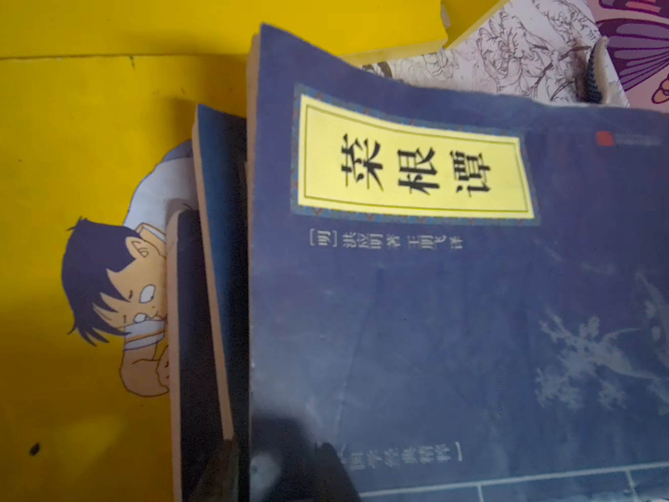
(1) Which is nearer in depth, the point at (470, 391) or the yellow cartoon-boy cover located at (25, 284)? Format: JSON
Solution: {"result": "yellow cartoon-boy cover located at (25, 284)"}
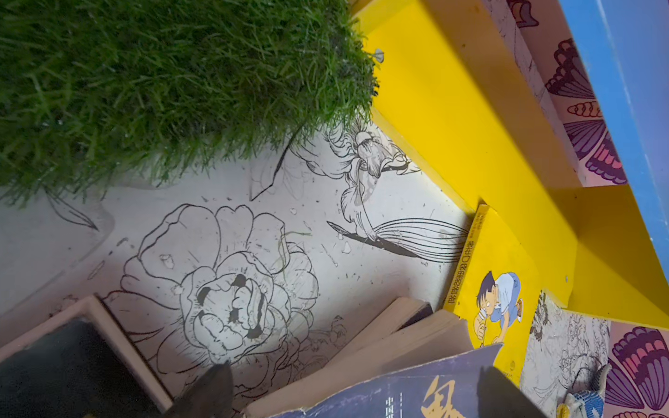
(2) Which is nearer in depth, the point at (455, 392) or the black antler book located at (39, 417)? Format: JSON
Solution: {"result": "black antler book located at (39, 417)"}
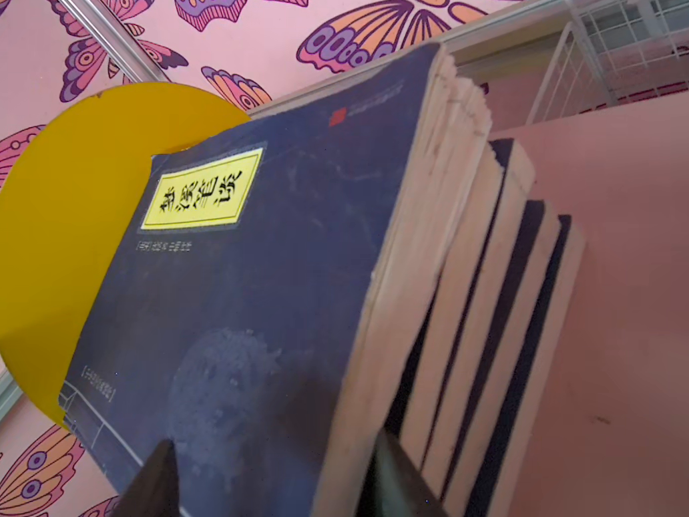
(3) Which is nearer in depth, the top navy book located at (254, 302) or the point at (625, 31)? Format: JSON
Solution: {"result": "top navy book located at (254, 302)"}
